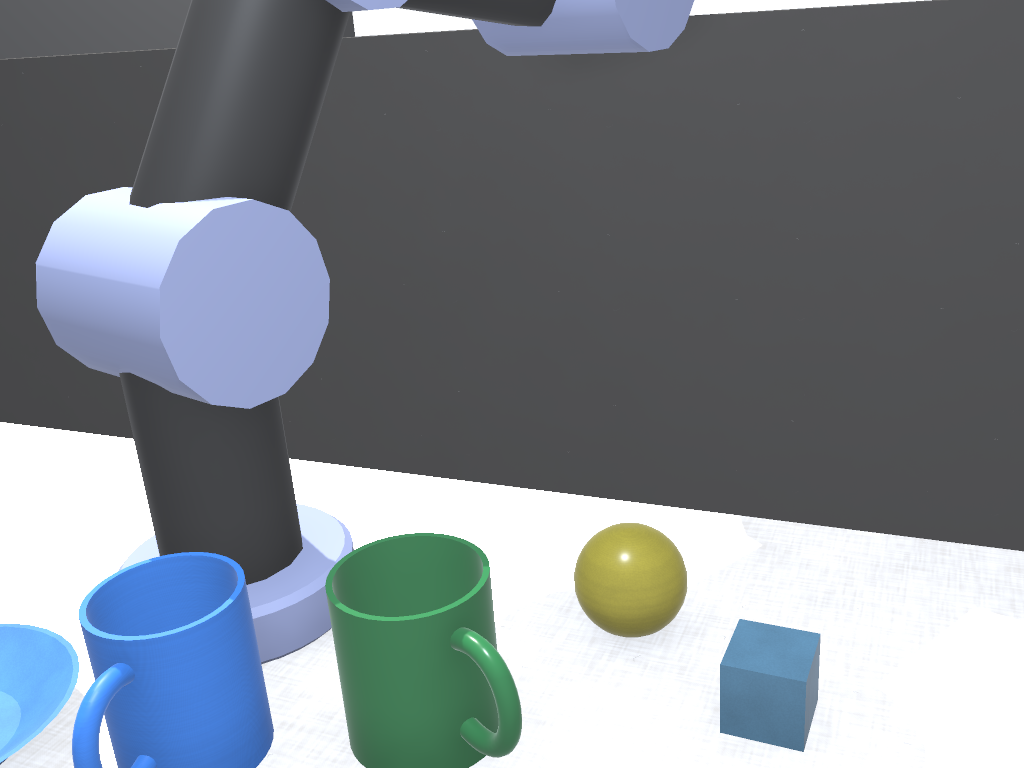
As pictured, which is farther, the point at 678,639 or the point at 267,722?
the point at 678,639

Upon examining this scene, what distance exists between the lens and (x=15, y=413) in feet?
3.617

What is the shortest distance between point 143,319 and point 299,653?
201 millimetres

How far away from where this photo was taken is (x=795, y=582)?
582 millimetres

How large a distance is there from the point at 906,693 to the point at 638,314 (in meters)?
0.366

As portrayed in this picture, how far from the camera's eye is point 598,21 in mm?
604

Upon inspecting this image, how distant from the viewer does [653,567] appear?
515 mm

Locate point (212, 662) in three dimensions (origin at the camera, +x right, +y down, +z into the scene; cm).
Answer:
(-12.9, 12.0, 43.9)

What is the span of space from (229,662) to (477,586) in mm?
114

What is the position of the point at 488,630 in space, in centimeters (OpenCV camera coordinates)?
(-1.0, 11.0, 45.5)

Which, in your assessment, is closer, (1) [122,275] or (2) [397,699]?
(2) [397,699]

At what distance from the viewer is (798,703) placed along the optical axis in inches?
17.58

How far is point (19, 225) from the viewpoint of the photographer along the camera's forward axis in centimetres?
100.0

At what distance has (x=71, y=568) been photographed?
2.152 ft

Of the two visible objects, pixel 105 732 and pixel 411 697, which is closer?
pixel 411 697

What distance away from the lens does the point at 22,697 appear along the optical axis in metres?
0.523

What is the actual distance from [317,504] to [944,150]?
18.89 inches
